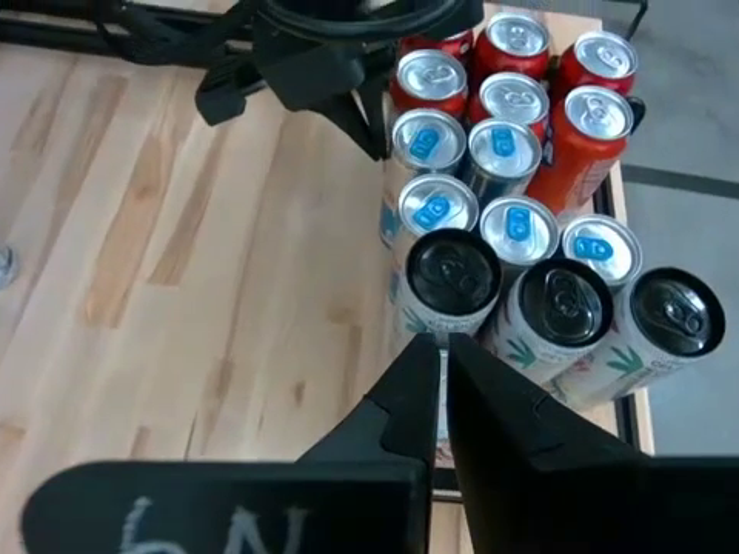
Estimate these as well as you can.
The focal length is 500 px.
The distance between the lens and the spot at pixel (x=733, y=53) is 186.3 cm.
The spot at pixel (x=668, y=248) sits 147.2 cm from the camera.
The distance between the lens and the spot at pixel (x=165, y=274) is 49.5 cm.
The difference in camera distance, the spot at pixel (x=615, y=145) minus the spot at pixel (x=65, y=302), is -11.0 cm.
